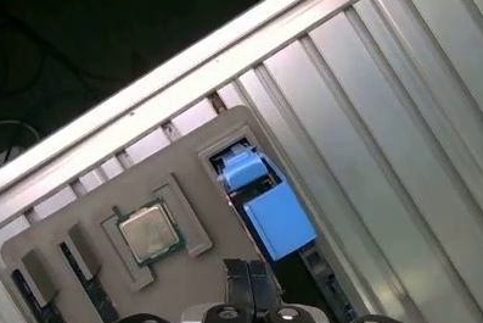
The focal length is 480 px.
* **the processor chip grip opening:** 3.4 cm
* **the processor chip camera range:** 33.2 cm
